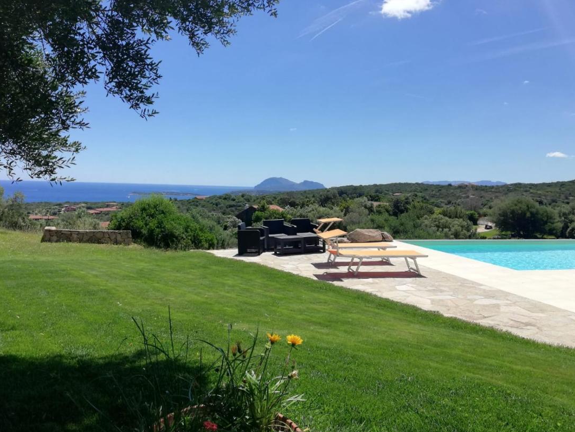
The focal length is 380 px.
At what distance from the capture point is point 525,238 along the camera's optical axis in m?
20.8

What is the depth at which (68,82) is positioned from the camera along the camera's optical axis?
10.0ft

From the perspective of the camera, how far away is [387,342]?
4589mm

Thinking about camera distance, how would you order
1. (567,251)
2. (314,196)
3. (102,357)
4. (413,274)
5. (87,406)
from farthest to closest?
(314,196) > (567,251) > (413,274) > (102,357) > (87,406)

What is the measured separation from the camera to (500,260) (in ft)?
44.4

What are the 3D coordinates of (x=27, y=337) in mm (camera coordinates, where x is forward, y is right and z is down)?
(3969, -2714, 1268)

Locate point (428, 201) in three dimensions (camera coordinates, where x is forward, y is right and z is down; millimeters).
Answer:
(26786, 9814, -975)

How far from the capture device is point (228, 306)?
6.07 m

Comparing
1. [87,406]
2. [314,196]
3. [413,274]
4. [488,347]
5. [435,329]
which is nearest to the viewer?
[87,406]

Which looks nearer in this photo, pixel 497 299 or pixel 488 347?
pixel 488 347

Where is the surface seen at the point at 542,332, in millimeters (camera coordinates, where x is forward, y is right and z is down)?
(5763, 3815, 1745)

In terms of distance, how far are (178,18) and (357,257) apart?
7530 millimetres

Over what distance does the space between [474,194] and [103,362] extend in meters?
41.6

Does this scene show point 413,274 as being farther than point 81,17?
Yes

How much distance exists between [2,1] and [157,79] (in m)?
1.13

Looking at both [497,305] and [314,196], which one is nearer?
[497,305]

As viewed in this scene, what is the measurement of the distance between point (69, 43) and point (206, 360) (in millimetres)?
2788

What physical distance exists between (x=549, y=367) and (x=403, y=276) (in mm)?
5531

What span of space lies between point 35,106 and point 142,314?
3.05 m

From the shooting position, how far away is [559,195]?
3509 cm

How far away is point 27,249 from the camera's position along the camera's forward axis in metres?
11.7

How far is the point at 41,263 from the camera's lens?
912 cm

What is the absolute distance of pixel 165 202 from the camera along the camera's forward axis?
14644 millimetres
